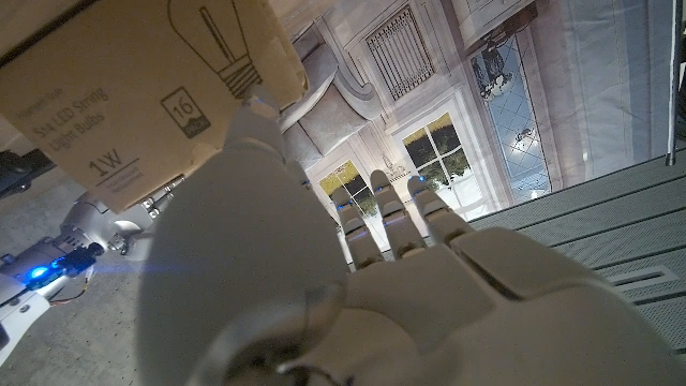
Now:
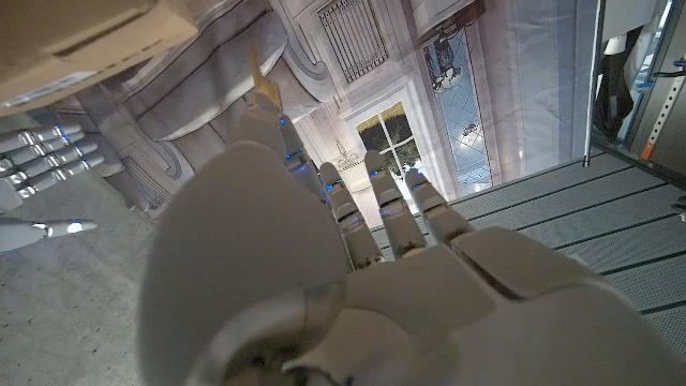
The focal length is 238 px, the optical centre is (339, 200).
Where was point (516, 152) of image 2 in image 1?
[579, 155]
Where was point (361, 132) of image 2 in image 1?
[408, 145]
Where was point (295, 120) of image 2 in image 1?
[343, 139]
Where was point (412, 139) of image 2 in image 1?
[460, 149]
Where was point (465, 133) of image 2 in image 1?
[519, 138]
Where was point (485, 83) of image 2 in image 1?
[539, 86]
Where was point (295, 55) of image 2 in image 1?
[344, 79]
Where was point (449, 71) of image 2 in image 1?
[499, 78]
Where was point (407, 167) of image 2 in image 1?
[456, 177]
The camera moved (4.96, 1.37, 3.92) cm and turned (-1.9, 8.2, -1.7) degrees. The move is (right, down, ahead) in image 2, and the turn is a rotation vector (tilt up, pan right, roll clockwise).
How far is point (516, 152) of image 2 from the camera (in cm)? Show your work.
In image 1: (579, 155)
Lens distortion: small
Without the rotation = (579, 155) rotated by (1.9, -8.2, 1.7) degrees = (521, 159)
Disparity in y = 159 - 152 = 7 px, too small to triangulate
Depth: about 90.1 cm
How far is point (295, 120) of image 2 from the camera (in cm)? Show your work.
In image 1: (343, 139)
Lens distortion: small
Without the rotation = (343, 139) rotated by (1.9, -8.2, 1.7) degrees = (311, 130)
Disparity in x = 311 - 295 = 16 px
Pixels from centre = 311 - 339 = -28 px
Depth = (focal length * move right - pixels from centre * move ahead) / disparity = (238 * 4.96 - (-28) * 3.92) / 16 = (1180.48 - (-109.76)) / 16 = 1290.24 / 16 = 80.6 cm
